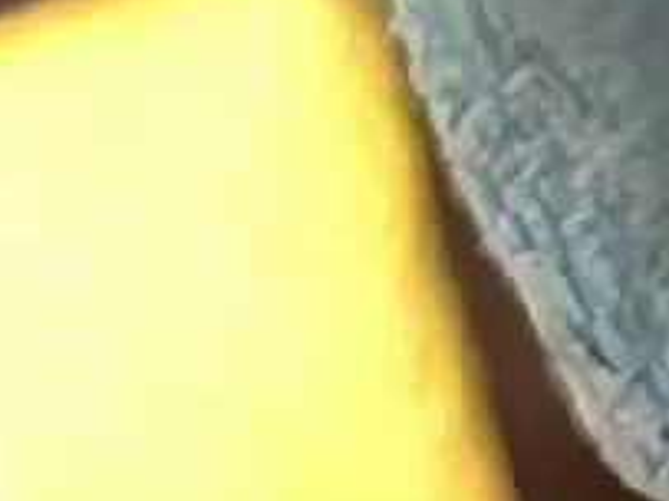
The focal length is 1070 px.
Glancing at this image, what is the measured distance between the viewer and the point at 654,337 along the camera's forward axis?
108 mm

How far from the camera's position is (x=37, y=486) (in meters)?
0.176

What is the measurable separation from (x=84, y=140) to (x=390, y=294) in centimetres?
5.3

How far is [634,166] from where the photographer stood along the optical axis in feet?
0.396

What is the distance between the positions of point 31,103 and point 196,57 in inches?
1.08

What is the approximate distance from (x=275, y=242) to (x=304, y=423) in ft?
0.089

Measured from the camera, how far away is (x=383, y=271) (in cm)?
15.9

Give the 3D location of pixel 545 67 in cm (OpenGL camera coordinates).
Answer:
(2.5, 2.2, -12.6)

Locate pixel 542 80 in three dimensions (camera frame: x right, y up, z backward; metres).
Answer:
(0.024, 0.020, -0.125)

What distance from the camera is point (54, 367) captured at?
6.97 inches

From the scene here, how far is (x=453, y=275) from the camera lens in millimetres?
156

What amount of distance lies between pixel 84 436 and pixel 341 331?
4.3 cm

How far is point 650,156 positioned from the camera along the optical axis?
122 millimetres

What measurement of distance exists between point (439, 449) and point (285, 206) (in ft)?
0.139

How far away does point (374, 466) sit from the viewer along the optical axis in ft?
0.517

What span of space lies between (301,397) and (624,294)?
2.54 inches

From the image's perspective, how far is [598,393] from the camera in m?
0.105

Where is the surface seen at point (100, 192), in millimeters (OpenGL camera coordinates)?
(-33, 8, -176)
